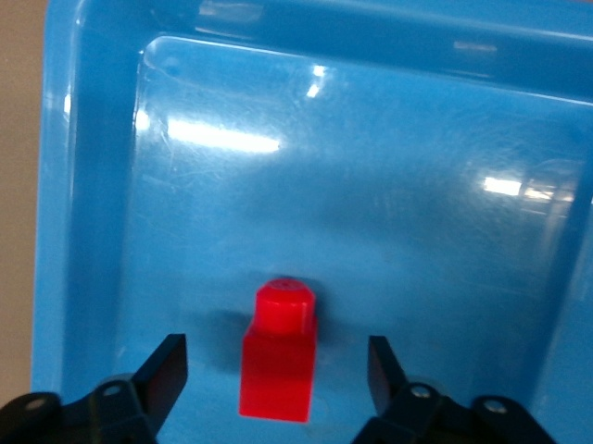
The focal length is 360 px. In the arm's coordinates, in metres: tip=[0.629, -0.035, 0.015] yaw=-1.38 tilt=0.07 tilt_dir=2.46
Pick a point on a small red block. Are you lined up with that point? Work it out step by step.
Small red block: at (278, 362)
Going straight down, the gripper lands at: (276, 361)
Offset right in the picture ≈ 0.002 m
Offset up in the picture ≈ 0.005 m
Picture right, in the arm's axes = (cos(yaw), sin(yaw)) = (cos(-1.38), sin(-1.38)) = (0.190, -0.982)
Picture up, in the arm's axes = (-sin(yaw), cos(yaw)) = (0.982, 0.190)
Move = offset right · picture right + offset up · picture up = 0.002 · (0.190, -0.982) + 0.005 · (0.982, 0.190) = (0.005, -0.001) m
Goal = tip + move = (0.629, -0.035) + (0.005, -0.001) = (0.634, -0.036) m
Distance to move = √(0.005² + (-0.001)²) = 0.005 m
Lined up (within 0.02 m)? 0.005 < 0.02, so yes
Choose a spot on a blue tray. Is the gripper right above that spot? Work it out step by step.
Blue tray: at (92, 185)
Going straight down, the gripper lands at: (276, 361)
Offset right in the picture ≈ -0.080 m
Offset up in the picture ≈ 0.082 m
Picture right, in the arm's axes = (cos(yaw), sin(yaw)) = (cos(-1.38), sin(-1.38)) = (0.190, -0.982)
Picture up, in the arm's axes = (-sin(yaw), cos(yaw)) = (0.982, 0.190)
Move = offset right · picture right + offset up · picture up = -0.080 · (0.190, -0.982) + 0.082 · (0.982, 0.190) = (0.065, 0.094) m
Goal = tip + move = (0.629, -0.035) + (0.065, 0.094) = (0.694, 0.059) m
Distance to move = √(0.065² + 0.094²) = 0.114 m
Lined up (within 0.02 m)? 0.114 ≥ 0.02, so no
